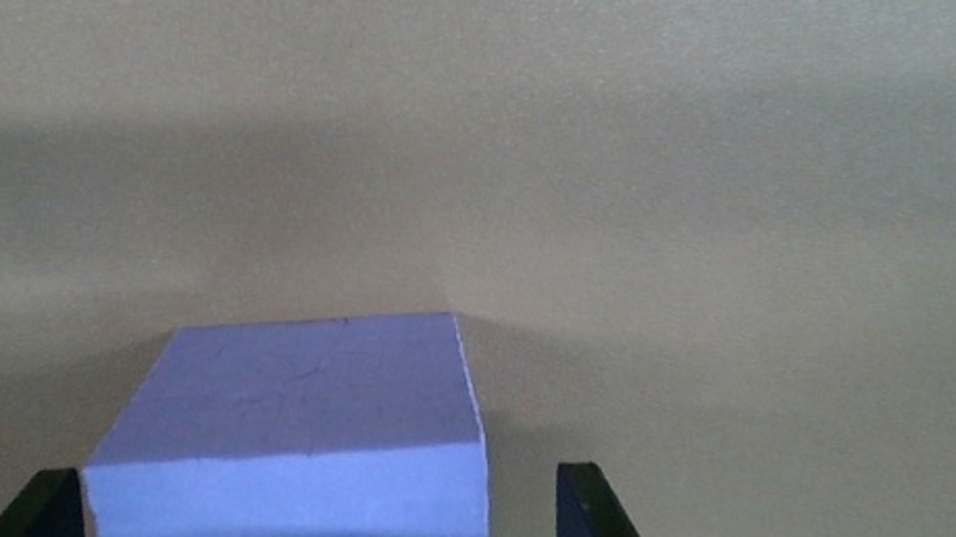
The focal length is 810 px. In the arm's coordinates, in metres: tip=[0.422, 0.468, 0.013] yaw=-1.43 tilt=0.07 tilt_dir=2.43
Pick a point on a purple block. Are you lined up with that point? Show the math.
Purple block: pixel (296, 486)
Spot straight below the gripper: (320, 479)
Error right in the image ≈ 0.003 m
Error up in the image ≈ 0.025 m
Image right, in the arm's axes = (cos(yaw), sin(yaw)) = (cos(-1.43), sin(-1.43)) = (0.140, -0.990)
Image up, in the arm's axes = (-sin(yaw), cos(yaw)) = (0.990, 0.140)
Move = error right × image right + error up × image up = 0.003 × (0.140, -0.990) + 0.025 × (0.990, 0.140) = (0.025, 0.001) m
New position = tip + move = (0.422, 0.468) + (0.025, 0.001) = (0.447, 0.469) m
Length of the move = √(0.025² + 0.001²) = 0.025 m
Lined up (within 0.02 m)? 0.025 ≥ 0.02, so no
